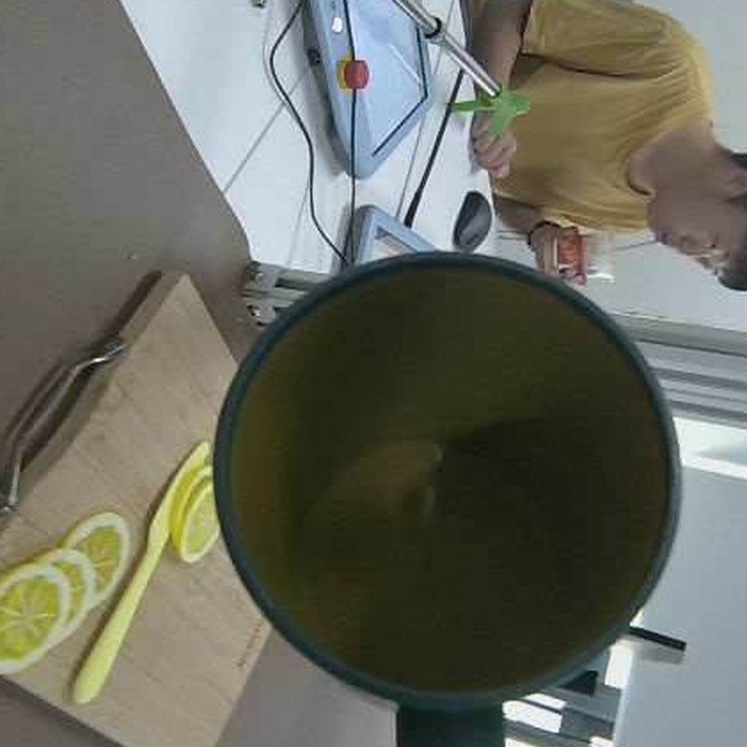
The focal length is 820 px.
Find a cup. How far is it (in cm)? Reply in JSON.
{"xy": [449, 463], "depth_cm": 20.7}
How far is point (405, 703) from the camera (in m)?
0.135
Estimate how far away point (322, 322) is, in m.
0.158
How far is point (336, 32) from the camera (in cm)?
80.8
